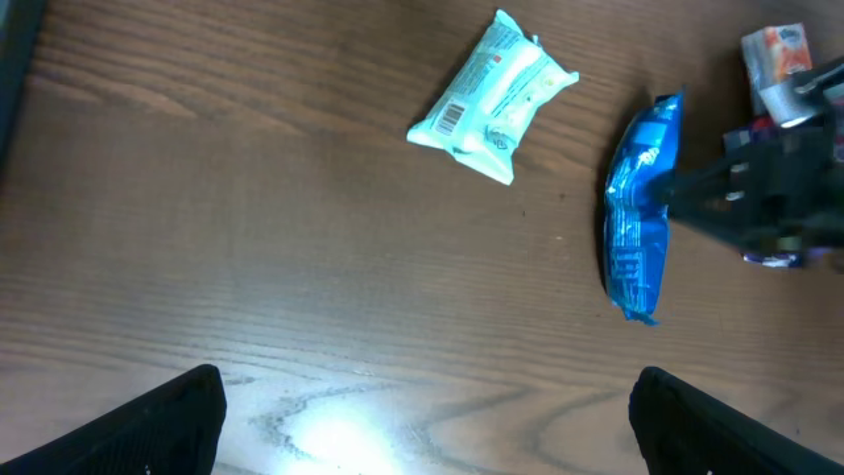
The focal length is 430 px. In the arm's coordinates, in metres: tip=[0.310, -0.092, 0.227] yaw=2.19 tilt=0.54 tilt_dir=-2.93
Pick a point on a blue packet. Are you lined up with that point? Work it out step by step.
Blue packet: pixel (649, 147)
Spot straight below the gripper: (351, 292)
Gap right in the picture ≈ 0.227 m
Gap up in the picture ≈ 0.116 m
Picture right, in the arm's axes = (cos(yaw), sin(yaw)) = (cos(2.19), sin(2.19)) = (-0.580, 0.814)
Picture up, in the arm's axes = (-sin(yaw), cos(yaw)) = (-0.814, -0.580)
Move = gap right × picture right + gap up × picture up = 0.227 × (-0.580, 0.814) + 0.116 × (-0.814, -0.580) = (-0.226, 0.117) m
Goal = tip + move = (0.310, -0.092) + (-0.226, 0.117) = (0.084, 0.025) m
Distance to move = √((-0.226)² + 0.117²) = 0.254 m
Lined up (within 0.02 m)? 0.254 ≥ 0.02, so no
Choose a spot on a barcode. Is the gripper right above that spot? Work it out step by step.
Barcode: pixel (455, 110)
Spot straight below the gripper: (351, 292)
Gap right in the picture ≈ 0.070 m
Gap up in the picture ≈ 0.134 m
Picture right, in the arm's axes = (cos(yaw), sin(yaw)) = (cos(2.19), sin(2.19)) = (-0.580, 0.814)
Picture up, in the arm's axes = (-sin(yaw), cos(yaw)) = (-0.814, -0.580)
Move = gap right × picture right + gap up × picture up = 0.070 × (-0.580, 0.814) + 0.134 × (-0.814, -0.580) = (-0.150, -0.021) m
Goal = tip + move = (0.310, -0.092) + (-0.150, -0.021) = (0.160, -0.113) m
Distance to move = √((-0.150)² + (-0.021)²) = 0.151 m
Lined up (within 0.02 m)? 0.151 ≥ 0.02, so no
